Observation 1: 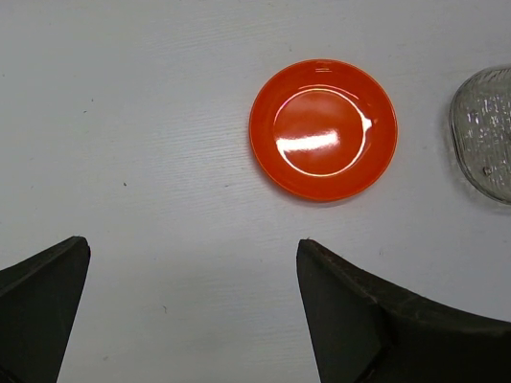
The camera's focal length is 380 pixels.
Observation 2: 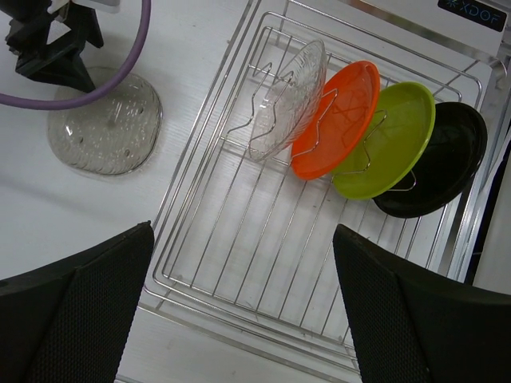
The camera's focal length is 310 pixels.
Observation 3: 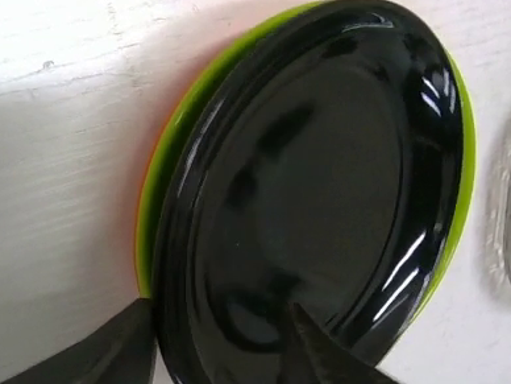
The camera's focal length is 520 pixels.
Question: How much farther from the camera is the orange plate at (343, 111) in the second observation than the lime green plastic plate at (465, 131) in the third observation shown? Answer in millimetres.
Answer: 150 mm

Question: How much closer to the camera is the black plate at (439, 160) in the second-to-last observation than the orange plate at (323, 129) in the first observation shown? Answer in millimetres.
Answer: 53 mm

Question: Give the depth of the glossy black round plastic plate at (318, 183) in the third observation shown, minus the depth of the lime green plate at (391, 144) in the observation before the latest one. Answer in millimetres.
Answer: -158 mm

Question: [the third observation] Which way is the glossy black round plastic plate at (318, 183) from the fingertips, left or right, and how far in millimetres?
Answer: 35 mm right

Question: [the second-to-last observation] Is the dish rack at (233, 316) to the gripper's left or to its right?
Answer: left

